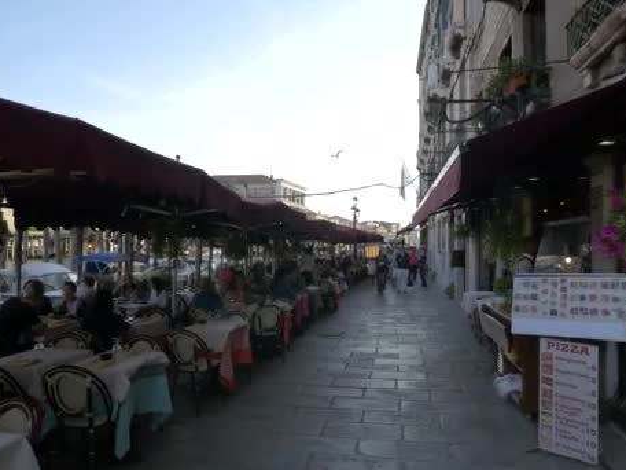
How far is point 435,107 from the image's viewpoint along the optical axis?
1442 centimetres

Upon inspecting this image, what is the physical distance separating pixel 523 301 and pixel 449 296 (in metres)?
15.6

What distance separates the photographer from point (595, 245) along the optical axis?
4969mm

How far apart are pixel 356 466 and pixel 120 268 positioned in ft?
60.5

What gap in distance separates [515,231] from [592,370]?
430 centimetres

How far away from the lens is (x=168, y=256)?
8697 millimetres

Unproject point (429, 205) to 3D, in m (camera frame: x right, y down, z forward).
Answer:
(1.60, -0.41, 7.76)

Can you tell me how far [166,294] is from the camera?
1092 cm

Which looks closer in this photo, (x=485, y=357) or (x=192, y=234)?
(x=485, y=357)

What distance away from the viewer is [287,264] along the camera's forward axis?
46.8 ft

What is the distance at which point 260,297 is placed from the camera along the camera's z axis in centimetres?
1149

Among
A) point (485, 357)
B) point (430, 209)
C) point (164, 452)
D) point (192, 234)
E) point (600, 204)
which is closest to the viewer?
point (164, 452)

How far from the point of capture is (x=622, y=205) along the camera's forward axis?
4.65 meters

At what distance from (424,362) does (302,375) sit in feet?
7.20

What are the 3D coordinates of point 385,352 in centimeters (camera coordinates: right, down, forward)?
(126, 206, 983)

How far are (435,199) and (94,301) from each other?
440 cm

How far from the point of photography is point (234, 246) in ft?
45.8

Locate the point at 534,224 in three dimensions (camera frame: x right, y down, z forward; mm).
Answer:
(3486, -161, 8914)

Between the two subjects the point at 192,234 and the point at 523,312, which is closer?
the point at 523,312

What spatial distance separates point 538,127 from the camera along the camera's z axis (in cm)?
481

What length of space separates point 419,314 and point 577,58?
10570 mm

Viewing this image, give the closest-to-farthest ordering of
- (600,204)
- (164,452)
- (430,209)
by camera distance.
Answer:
(164,452) → (600,204) → (430,209)
